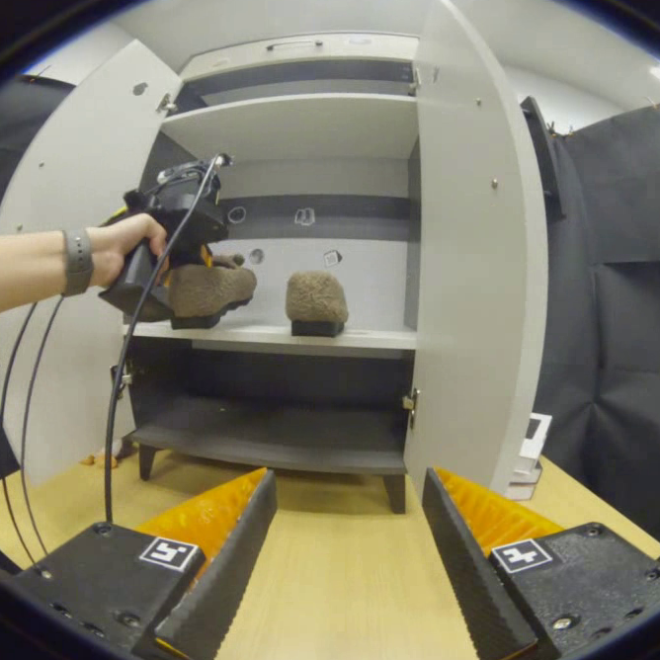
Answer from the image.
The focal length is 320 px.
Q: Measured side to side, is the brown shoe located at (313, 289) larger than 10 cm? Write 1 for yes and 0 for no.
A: 0
